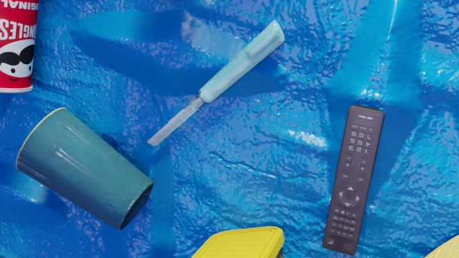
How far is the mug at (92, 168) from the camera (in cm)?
59.1
